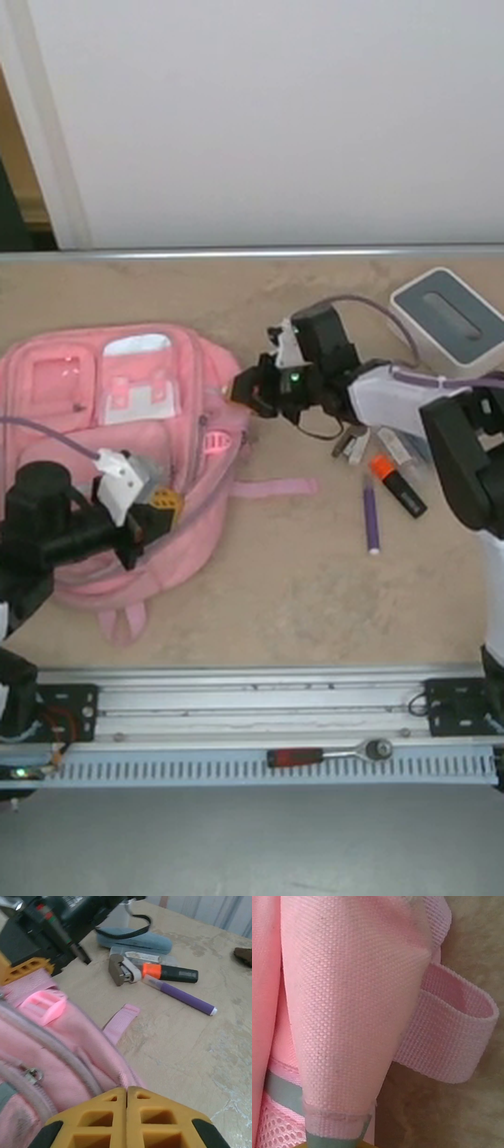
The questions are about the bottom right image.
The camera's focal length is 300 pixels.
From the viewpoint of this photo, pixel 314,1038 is 65 millimeters away.
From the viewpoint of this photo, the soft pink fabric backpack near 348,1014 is 64 millimeters away.
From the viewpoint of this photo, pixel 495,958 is 115 millimeters away.
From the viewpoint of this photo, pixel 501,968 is 114 millimeters away.
